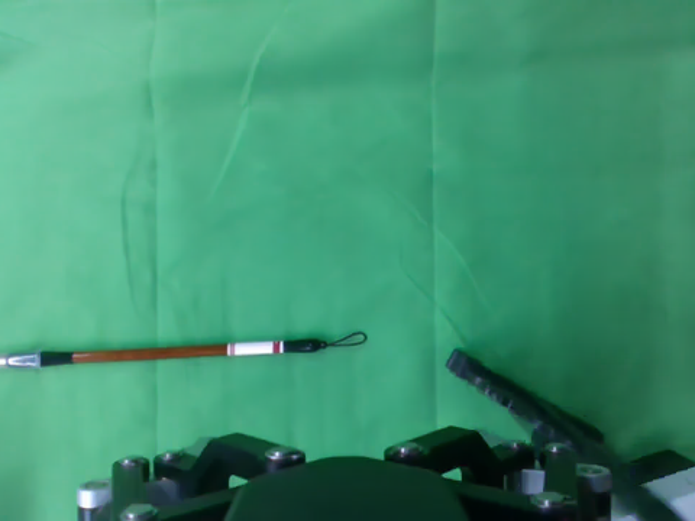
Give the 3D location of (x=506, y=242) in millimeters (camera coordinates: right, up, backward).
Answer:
(104, 12, -427)

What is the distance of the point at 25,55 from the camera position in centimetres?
42.4

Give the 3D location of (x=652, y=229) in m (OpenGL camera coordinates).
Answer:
(0.199, 0.020, -0.427)

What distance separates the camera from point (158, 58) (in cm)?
42.4

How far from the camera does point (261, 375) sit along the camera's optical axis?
1.404ft

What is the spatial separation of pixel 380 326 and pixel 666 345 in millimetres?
188

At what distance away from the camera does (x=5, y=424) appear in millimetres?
427

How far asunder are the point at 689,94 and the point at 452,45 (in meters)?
0.159

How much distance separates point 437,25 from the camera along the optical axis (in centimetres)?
42.4

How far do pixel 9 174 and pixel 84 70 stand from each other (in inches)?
3.25

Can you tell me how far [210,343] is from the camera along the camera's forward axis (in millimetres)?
428

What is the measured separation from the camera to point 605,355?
42.7cm

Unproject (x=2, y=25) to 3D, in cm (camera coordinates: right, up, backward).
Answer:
(-22.1, 15.1, -42.3)

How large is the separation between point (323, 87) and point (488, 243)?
14.8cm

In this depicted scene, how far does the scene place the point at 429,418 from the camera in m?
0.428

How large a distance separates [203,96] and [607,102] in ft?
0.863

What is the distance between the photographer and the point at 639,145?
0.426 metres

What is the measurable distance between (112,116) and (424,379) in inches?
10.44
